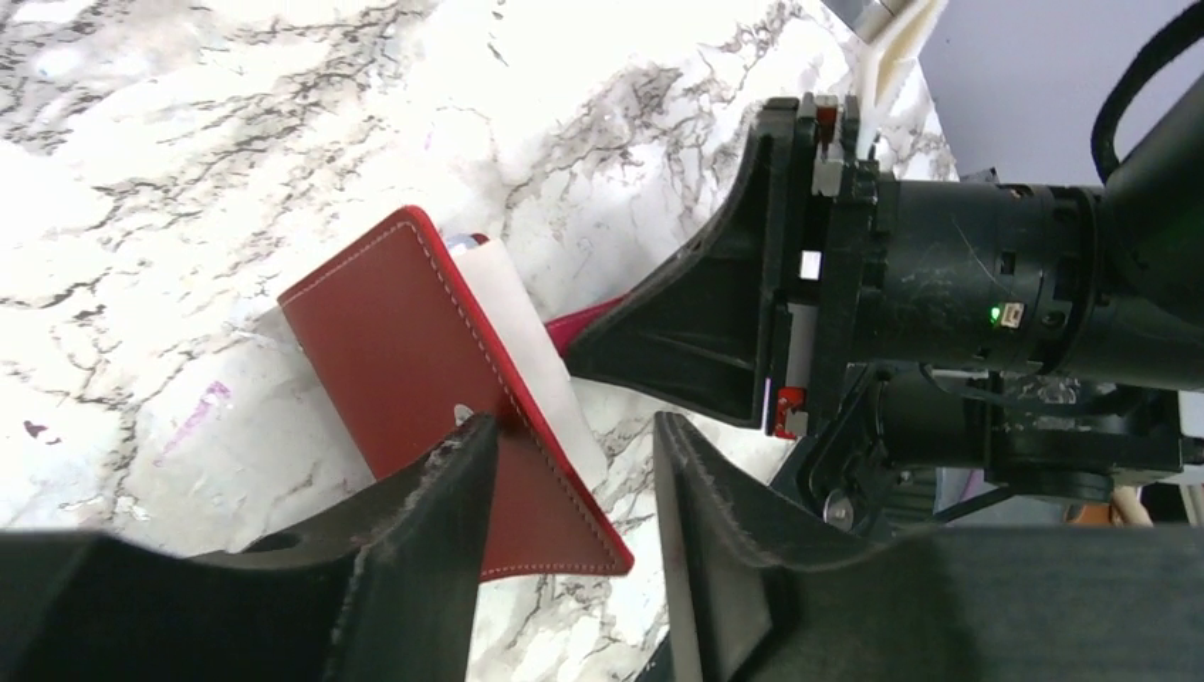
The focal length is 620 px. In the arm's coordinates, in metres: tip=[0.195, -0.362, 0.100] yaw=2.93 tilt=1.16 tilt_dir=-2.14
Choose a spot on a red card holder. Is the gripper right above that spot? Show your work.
Red card holder: at (391, 326)
Where the gripper would land: (431, 433)
Gap right in the picture ≈ -0.035 m
Gap up in the picture ≈ 0.026 m
Picture right, in the arm's axes = (cos(yaw), sin(yaw)) = (cos(2.93), sin(2.93)) = (-0.978, 0.210)
Picture up, in the arm's axes = (-sin(yaw), cos(yaw)) = (-0.210, -0.978)
Move = gap right × picture right + gap up × picture up = -0.035 × (-0.978, 0.210) + 0.026 × (-0.210, -0.978) = (0.029, -0.033) m
Goal = tip + move = (0.195, -0.362) + (0.029, -0.033) = (0.224, -0.395) m
Distance to move = √(0.029² + (-0.033)²) = 0.044 m
Lined up (within 0.02 m)? 0.044 ≥ 0.02, so no
